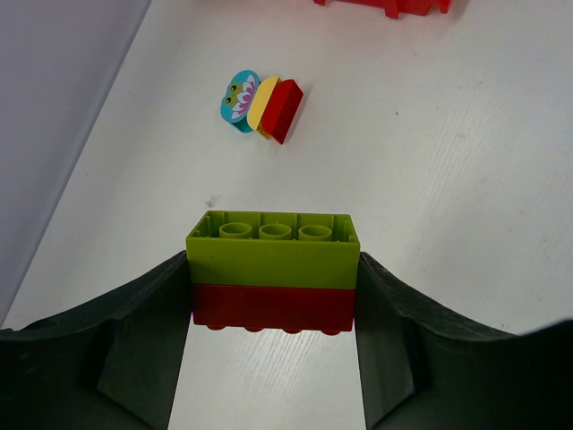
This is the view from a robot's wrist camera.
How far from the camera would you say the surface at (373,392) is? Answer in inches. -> Around 4.1 in.
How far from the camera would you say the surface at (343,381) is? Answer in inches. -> Around 12.9 in.
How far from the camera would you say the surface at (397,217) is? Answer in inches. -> Around 13.1 in.
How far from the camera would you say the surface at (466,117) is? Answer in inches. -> Around 12.7 in.
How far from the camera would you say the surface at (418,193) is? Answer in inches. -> Around 12.9 in.
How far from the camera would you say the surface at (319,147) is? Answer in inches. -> Around 14.8 in.
